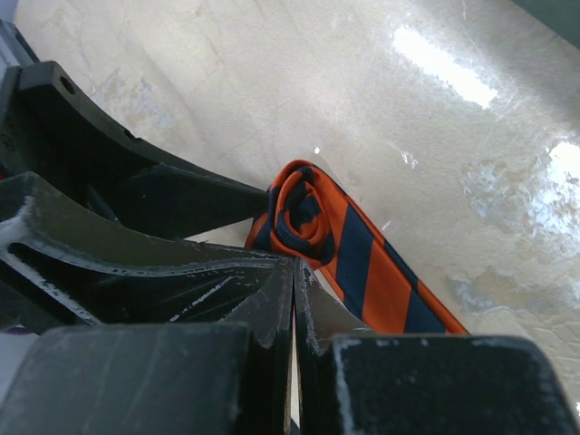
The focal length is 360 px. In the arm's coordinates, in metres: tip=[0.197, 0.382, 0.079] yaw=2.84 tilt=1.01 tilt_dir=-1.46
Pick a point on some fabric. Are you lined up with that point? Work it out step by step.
Fabric: at (313, 222)
Going straight down, the gripper lands at: (349, 256)
Offset right in the picture ≈ -0.017 m
Offset up in the picture ≈ 0.019 m
Picture right, in the arm's axes = (cos(yaw), sin(yaw)) = (cos(2.84), sin(2.84)) = (-0.955, 0.297)
Picture up, in the arm's axes = (-sin(yaw), cos(yaw)) = (-0.297, -0.955)
Move = offset right × picture right + offset up × picture up = -0.017 × (-0.955, 0.297) + 0.019 × (-0.297, -0.955) = (0.011, -0.023) m
Goal = tip + move = (0.197, 0.382) + (0.011, -0.023) = (0.208, 0.359) m
Length of the move = √(0.011² + (-0.023)²) = 0.025 m
Lined up (within 0.02 m)? 0.025 ≥ 0.02, so no
